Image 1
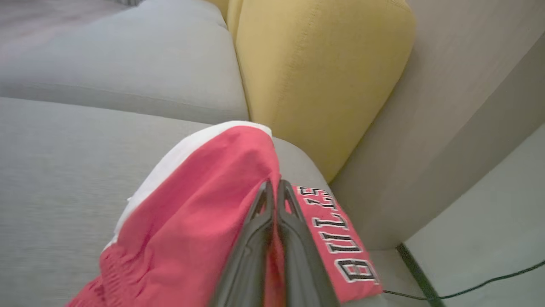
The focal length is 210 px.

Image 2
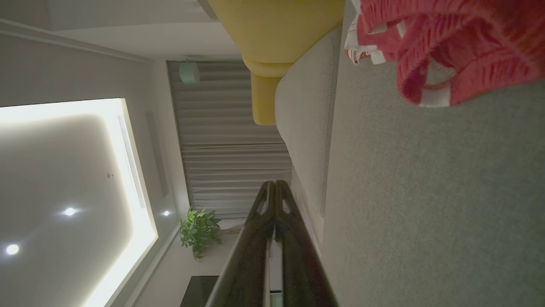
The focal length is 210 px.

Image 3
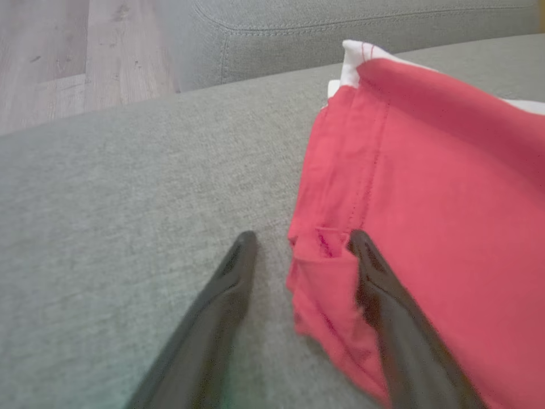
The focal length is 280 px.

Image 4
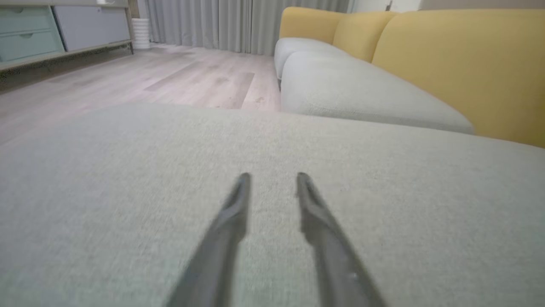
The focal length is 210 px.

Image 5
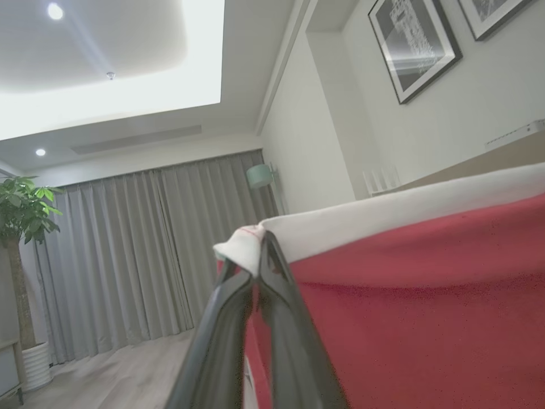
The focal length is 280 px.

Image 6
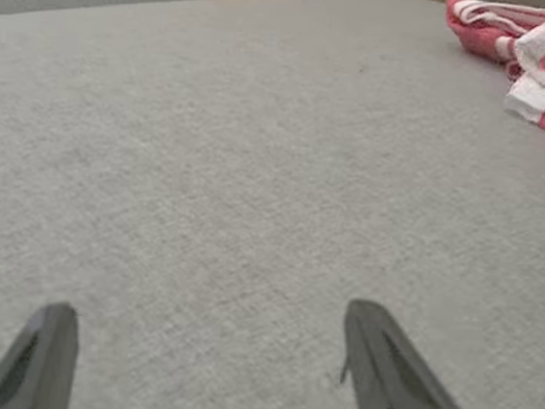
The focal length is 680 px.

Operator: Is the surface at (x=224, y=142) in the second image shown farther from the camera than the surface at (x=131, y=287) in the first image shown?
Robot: yes
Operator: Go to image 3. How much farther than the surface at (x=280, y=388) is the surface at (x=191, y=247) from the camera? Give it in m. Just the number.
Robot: 0.027
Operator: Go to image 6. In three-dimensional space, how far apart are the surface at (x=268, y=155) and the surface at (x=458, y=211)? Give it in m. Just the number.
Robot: 0.068
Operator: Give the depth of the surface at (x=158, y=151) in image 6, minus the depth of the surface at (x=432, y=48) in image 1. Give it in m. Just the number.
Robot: -0.223
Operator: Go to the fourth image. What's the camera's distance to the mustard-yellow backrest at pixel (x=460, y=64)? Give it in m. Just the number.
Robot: 0.738
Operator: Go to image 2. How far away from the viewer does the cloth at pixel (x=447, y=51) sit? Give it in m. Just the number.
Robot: 0.117
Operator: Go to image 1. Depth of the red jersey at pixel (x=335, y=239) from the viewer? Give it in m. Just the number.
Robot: 0.250
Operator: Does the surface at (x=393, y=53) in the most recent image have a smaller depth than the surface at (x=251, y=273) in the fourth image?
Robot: no
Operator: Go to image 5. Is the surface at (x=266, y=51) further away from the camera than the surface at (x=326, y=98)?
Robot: yes
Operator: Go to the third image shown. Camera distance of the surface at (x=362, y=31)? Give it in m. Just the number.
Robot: 0.319
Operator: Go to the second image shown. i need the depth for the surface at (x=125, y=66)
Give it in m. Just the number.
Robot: 2.740
